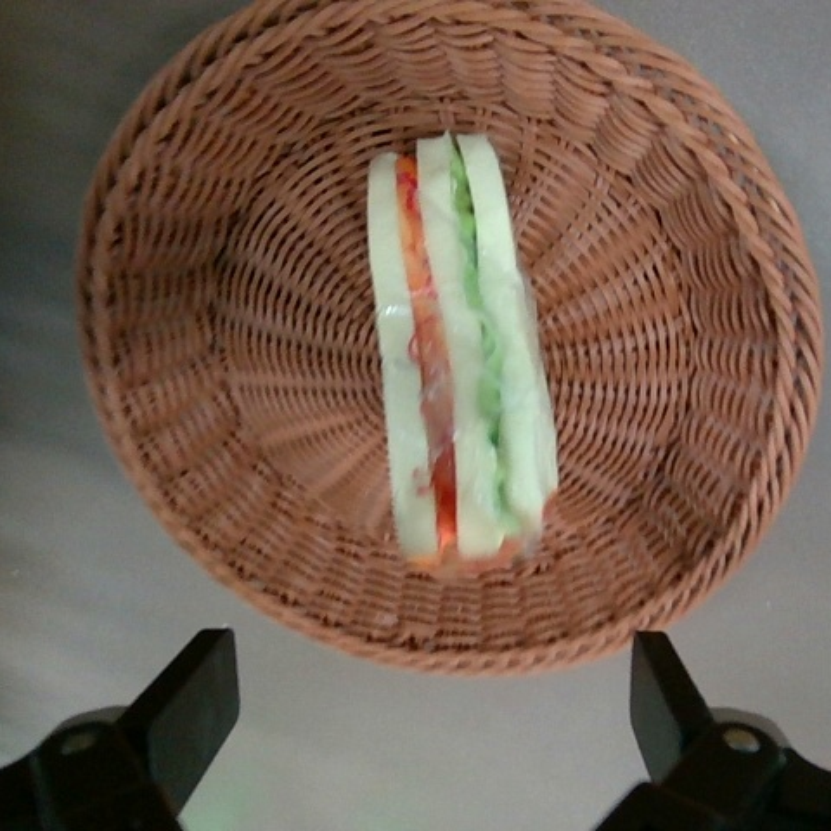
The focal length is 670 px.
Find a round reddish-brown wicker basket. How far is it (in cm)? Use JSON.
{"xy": [193, 277], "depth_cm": 29.0}
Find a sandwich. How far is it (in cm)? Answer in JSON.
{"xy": [456, 357], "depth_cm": 21.4}
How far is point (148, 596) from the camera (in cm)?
41.1
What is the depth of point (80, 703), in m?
0.467
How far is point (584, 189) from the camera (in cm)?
26.0
